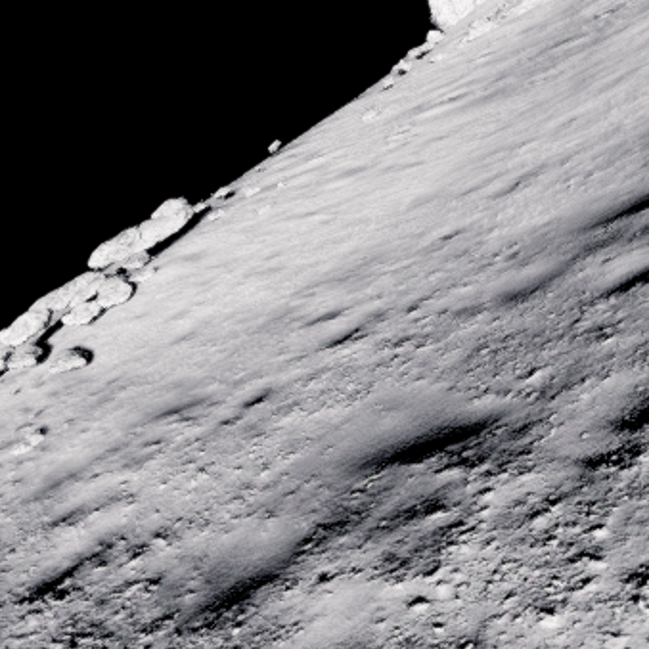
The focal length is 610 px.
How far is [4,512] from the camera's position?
7025 mm

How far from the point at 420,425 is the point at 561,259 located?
2.88 m

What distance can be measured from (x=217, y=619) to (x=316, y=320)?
16.8 feet

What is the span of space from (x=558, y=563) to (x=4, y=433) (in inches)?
373

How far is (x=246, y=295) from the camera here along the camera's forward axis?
11138 millimetres

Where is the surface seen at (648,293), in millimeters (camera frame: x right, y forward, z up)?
(2468, 5077, 234)

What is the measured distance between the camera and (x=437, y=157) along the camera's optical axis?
45.8 ft

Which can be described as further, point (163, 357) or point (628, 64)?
point (628, 64)

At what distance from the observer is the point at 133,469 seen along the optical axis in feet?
21.7

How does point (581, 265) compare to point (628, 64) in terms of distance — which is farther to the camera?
point (628, 64)

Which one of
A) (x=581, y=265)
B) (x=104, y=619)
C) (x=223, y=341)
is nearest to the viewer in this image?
(x=104, y=619)

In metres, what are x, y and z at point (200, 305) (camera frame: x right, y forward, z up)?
(-2.45, 11.62, 0.37)

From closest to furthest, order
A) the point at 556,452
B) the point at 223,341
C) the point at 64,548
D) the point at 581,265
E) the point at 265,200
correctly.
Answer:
the point at 556,452 → the point at 64,548 → the point at 581,265 → the point at 223,341 → the point at 265,200

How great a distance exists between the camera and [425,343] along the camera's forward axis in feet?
21.1

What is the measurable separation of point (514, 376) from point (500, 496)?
1444 millimetres

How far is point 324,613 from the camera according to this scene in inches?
136

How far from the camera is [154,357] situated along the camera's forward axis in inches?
408

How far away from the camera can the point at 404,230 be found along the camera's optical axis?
10644 mm

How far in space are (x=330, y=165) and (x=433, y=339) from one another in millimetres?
11551

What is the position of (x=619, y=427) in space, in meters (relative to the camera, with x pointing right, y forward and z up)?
(1.67, 3.74, -0.60)

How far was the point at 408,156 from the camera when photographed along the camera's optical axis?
1490 cm

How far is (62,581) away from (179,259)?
10320 millimetres

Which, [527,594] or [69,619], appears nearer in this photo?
[527,594]
